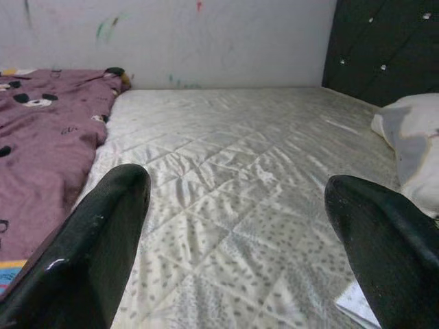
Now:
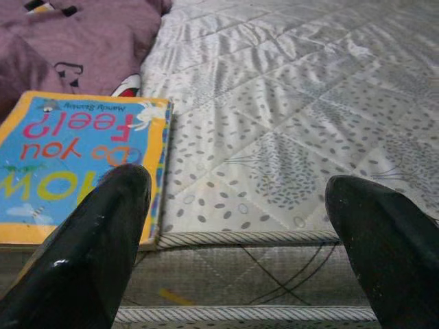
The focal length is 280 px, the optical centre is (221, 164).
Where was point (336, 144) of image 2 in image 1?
[246, 280]
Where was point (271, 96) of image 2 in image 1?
[192, 234]
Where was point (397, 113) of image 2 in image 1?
[295, 238]
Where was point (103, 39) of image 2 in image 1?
[33, 188]
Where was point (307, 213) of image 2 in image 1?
out of view
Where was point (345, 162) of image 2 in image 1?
[254, 299]
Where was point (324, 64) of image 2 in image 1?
[238, 192]
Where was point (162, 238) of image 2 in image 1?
out of view
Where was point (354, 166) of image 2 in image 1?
[262, 302]
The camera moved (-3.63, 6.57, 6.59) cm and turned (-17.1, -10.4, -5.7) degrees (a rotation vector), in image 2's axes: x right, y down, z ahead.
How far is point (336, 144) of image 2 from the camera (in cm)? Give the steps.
Same point in image 1: (246, 280)
Lens distortion: small
With the camera's turn undone = (246, 280) rotated by (17.1, 10.4, 5.7) degrees = (288, 197)
Shift in y = 197 - 144 = 53 px
Pixels from centre = 197 - 164 = 33 px
Depth = (focal length * move down - pixels from centre * move ahead) / shift = (280 * 6.57 - 33 * 6.59) / 53 = (1839.6 - 217.47) / 53 = 1622.13 / 53 = 30.6 cm
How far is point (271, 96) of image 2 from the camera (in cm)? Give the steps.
Same point in image 1: (192, 234)
Lens distortion: small
With the camera's turn undone = (192, 234) rotated by (17.1, 10.4, 5.7) degrees = (241, 148)
Shift in y = 148 - 96 = 52 px
Pixels from centre = 148 - 164 = -16 px
Depth = (focal length * move down - pixels from centre * move ahead) / shift = (280 * 6.57 - (-16) * 6.59) / 52 = (1839.6 - (-105.44)) / 52 = 1945.04 / 52 = 37.4 cm
